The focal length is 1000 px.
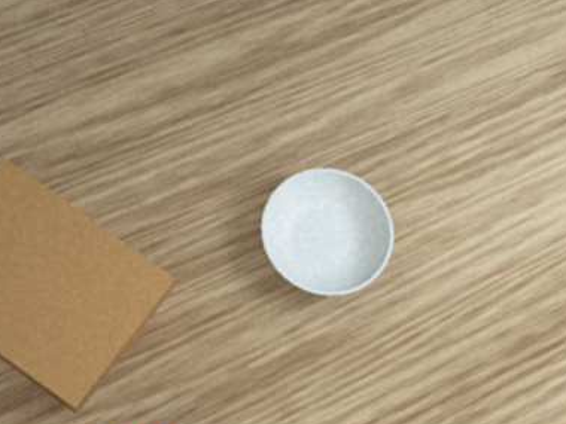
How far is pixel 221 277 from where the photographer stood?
1.183m

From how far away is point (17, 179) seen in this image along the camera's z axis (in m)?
1.140

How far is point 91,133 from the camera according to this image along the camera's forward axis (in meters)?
1.221

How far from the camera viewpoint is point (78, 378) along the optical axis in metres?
1.073

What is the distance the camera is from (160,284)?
112.2 cm

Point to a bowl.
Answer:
(326, 231)

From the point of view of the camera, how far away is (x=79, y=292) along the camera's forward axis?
1106mm

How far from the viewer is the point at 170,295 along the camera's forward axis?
3.827 feet

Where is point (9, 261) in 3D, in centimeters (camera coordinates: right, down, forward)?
(-30.5, 5.5, 110.6)

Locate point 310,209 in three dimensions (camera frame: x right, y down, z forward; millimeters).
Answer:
(33, -3, 1225)

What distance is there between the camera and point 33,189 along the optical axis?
3.736 feet
